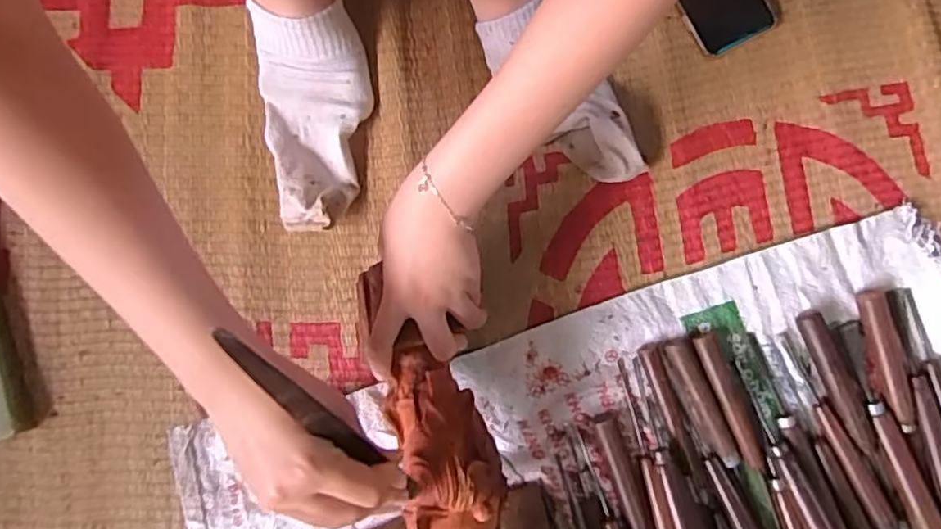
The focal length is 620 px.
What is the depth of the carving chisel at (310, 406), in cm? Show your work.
Edge pixels: (213, 334), (381, 464)
Real span ≈ 11.9 cm
Span in pixels = sqrt((381 - 213)^2 + (464 - 334)^2) = 212 px
Depth = focal length * real span / span in pixels = 620 * 11.9 / 212 = 34.8 cm
